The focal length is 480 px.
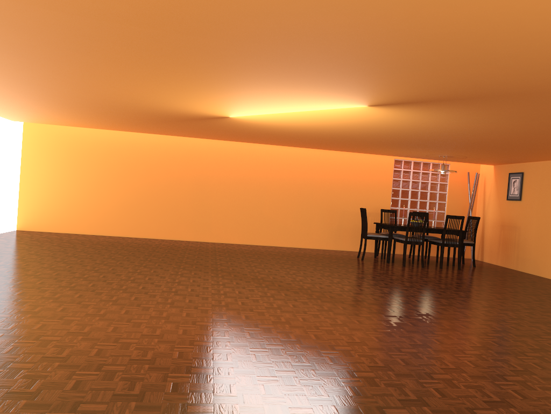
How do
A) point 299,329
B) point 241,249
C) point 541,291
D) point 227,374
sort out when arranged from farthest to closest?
point 241,249 → point 541,291 → point 299,329 → point 227,374

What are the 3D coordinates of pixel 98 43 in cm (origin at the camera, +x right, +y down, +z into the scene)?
(-106, -98, 287)

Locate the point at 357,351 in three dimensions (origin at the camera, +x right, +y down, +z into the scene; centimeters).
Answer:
(49, 86, 285)

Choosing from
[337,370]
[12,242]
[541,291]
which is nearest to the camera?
[337,370]

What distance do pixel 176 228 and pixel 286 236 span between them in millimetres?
1902

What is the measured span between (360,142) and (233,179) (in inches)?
100

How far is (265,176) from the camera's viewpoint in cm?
831

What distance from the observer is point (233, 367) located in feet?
7.96

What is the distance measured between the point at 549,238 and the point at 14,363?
7.01 m

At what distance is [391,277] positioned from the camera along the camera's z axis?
19.1ft

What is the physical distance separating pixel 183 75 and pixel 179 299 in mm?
1736

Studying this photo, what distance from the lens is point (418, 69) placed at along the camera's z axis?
2893 mm

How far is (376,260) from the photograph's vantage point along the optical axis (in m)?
7.44

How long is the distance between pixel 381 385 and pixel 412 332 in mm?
1125

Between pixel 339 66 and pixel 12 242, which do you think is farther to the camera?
pixel 12 242

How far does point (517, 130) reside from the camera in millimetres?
4702

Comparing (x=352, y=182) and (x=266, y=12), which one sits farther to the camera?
(x=352, y=182)

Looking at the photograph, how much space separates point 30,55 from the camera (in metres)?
3.26

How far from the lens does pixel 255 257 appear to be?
672 centimetres

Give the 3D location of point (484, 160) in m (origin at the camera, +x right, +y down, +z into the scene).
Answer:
(3.40, -0.75, 7.79)

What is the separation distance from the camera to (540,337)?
350 cm

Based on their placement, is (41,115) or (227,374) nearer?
(227,374)

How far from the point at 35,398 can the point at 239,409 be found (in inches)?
32.3
